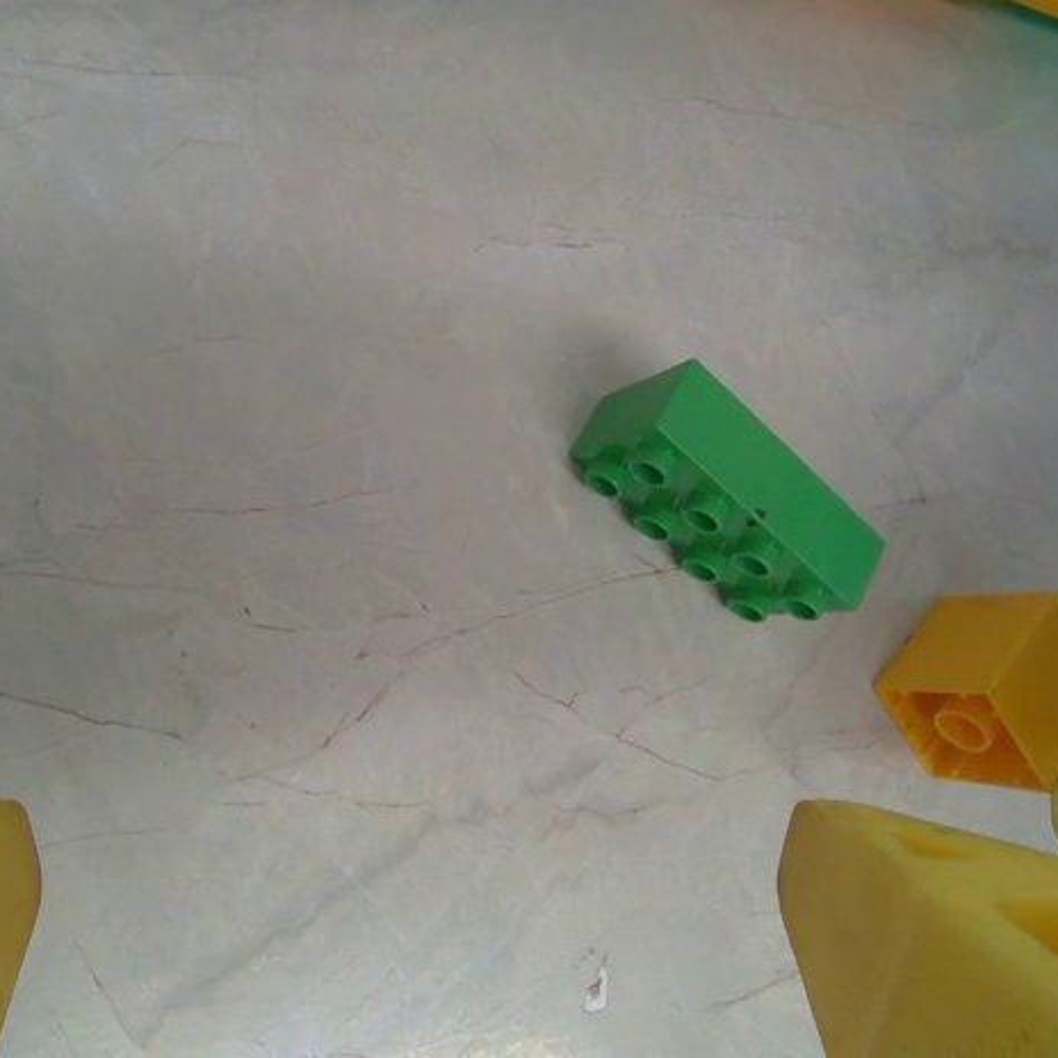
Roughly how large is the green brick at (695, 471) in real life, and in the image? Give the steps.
Actual span ≈ 6.9 cm
Edge pixels: (611, 395), (850, 609)
Span in the image = √((850 − 611)² + (609 − 395)²) = 321 px
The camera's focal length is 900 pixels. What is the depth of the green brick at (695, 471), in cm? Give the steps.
Depth = focal length × actual span / span in the image = 900 × 6.9 / 321 = 19.3 cm
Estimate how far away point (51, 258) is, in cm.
16.7
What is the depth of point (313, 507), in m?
0.180
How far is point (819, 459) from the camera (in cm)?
23.7
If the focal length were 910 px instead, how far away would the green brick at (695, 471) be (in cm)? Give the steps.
Depth = focal length × actual span / span in the image = 910 × 6.9 / 321 = 19.6 cm
